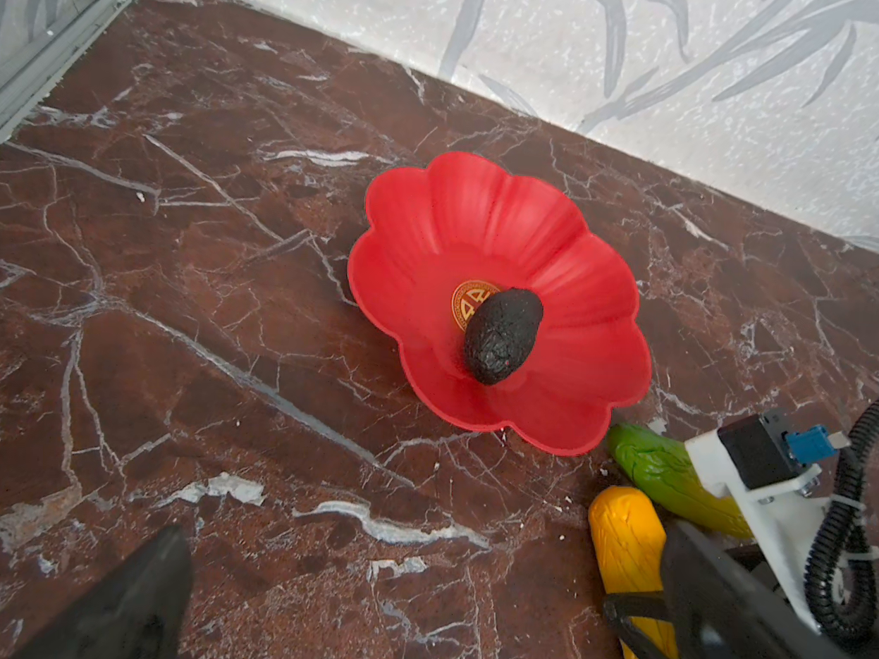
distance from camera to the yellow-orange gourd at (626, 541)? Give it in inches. 12.0in
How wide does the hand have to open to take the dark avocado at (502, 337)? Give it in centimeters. 5.0cm
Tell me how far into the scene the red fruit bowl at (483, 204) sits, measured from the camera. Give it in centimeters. 44.3cm
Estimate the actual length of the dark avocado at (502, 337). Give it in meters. 0.072m
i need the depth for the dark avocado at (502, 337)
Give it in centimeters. 34.0cm
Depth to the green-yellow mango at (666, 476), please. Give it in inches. 13.2in
